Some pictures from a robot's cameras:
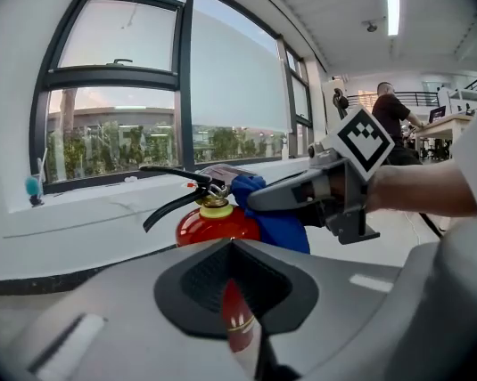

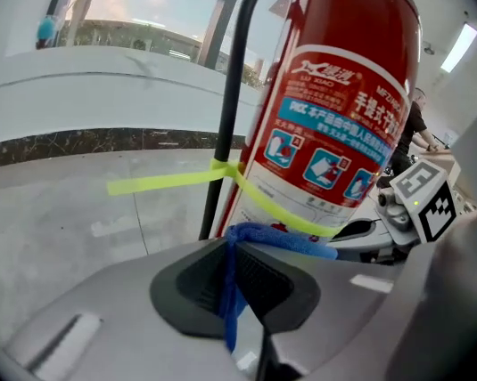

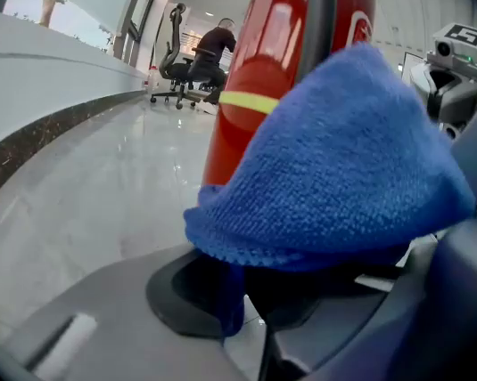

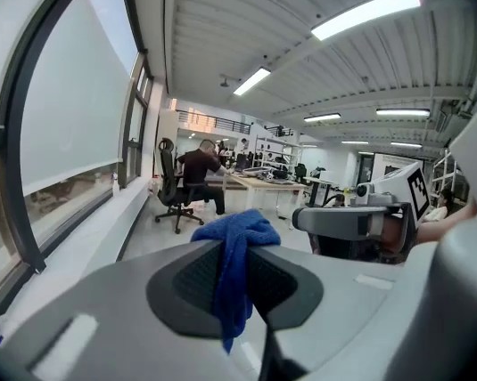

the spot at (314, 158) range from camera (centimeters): 473
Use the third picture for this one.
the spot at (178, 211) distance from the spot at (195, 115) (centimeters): 108
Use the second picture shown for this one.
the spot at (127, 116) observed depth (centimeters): 35
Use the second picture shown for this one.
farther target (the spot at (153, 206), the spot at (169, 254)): spot at (153, 206)
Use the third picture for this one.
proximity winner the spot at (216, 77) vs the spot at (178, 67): spot at (178, 67)
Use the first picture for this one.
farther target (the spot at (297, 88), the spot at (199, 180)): spot at (297, 88)
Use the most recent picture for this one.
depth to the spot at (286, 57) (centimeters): 151
